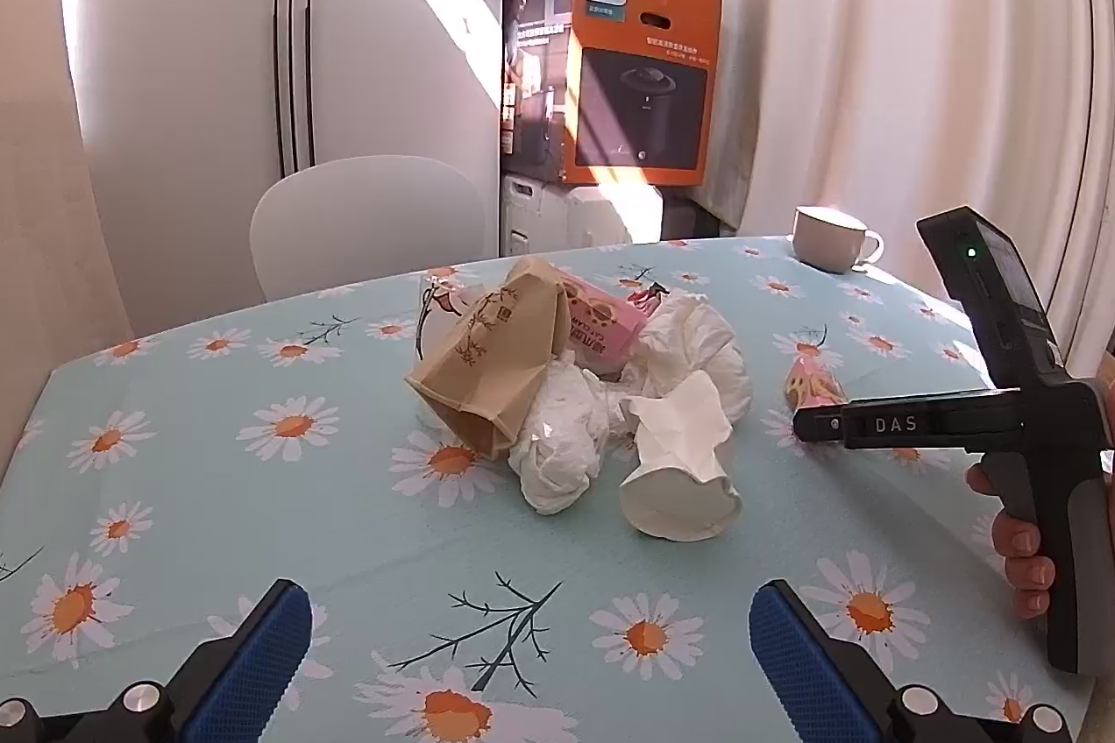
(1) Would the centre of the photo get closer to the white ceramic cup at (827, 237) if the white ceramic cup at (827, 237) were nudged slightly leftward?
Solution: yes
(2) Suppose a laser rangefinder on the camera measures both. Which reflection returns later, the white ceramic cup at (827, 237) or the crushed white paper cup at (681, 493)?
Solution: the white ceramic cup
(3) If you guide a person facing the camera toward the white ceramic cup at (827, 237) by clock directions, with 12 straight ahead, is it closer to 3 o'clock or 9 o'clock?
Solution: 9 o'clock
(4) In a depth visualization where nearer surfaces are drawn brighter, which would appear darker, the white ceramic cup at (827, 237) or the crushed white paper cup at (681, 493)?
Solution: the white ceramic cup
